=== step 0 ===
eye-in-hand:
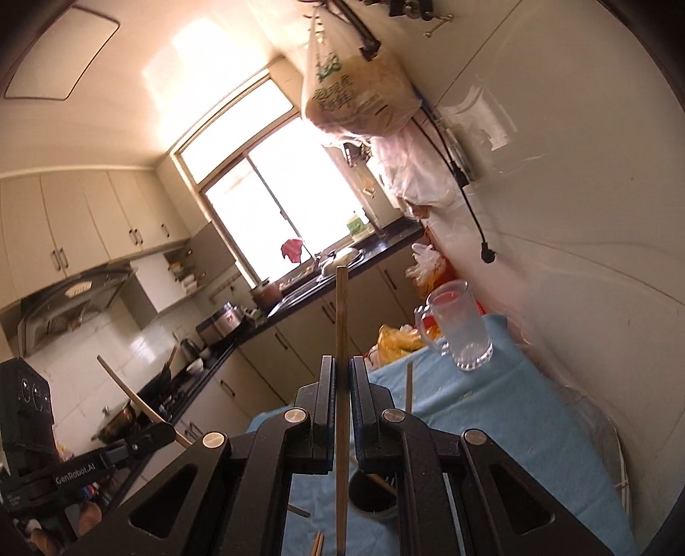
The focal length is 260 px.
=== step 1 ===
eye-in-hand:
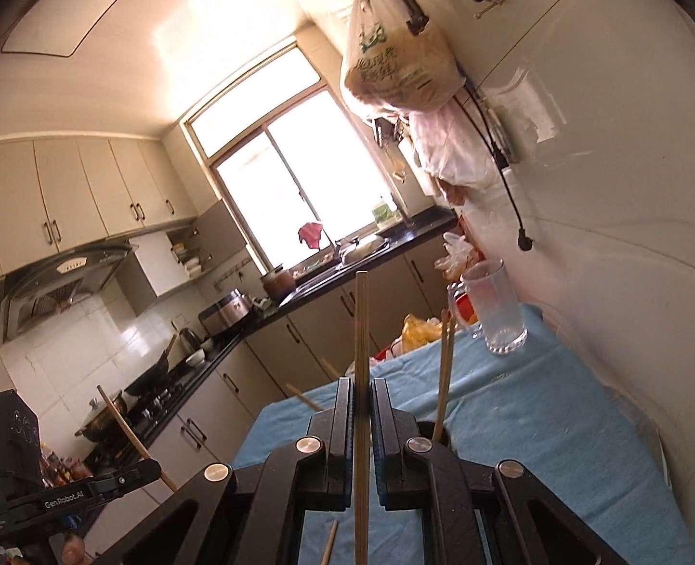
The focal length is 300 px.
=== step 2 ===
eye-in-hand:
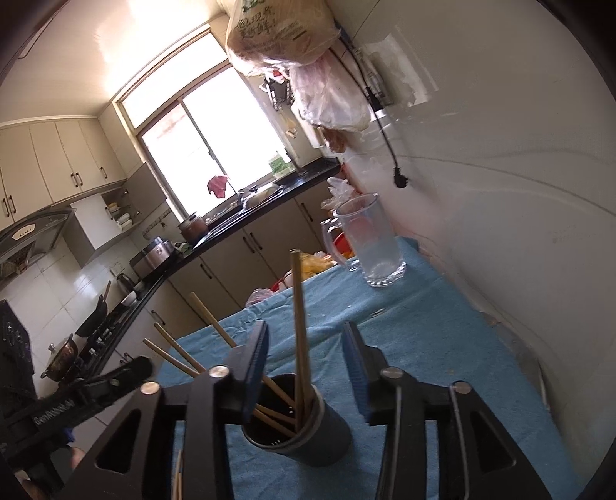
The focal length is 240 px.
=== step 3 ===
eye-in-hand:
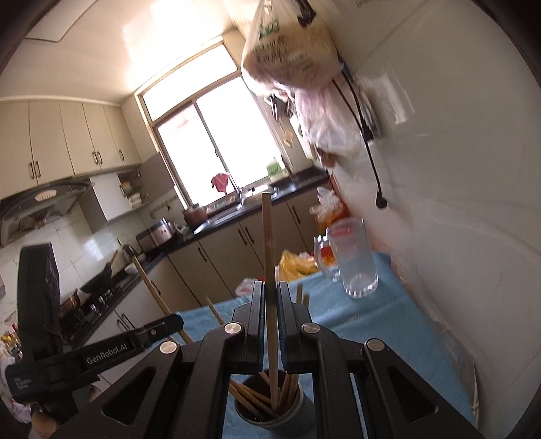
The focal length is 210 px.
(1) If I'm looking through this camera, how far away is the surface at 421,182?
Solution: 32.3cm
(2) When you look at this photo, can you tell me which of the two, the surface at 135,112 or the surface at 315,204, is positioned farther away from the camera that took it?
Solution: the surface at 135,112
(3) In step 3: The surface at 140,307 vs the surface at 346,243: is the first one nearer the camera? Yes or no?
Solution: no
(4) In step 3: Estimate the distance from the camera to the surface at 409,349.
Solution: 22.7cm
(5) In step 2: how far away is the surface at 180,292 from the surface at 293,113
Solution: 157.2cm
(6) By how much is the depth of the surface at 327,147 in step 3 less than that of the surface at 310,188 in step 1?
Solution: 154.5cm
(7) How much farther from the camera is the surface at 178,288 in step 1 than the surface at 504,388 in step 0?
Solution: 157.1cm
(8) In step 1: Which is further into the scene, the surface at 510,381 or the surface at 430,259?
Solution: the surface at 430,259
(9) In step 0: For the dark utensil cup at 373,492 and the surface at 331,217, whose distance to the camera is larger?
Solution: the surface at 331,217
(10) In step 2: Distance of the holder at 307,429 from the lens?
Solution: 15.8cm
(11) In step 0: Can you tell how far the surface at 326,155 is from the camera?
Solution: 184.3cm
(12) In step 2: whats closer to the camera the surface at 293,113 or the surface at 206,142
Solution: the surface at 293,113
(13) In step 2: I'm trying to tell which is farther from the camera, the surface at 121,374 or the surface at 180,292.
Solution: the surface at 180,292
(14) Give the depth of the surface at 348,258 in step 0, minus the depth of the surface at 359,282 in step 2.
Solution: 119.0cm
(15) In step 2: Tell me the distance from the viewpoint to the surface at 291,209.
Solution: 139.5cm
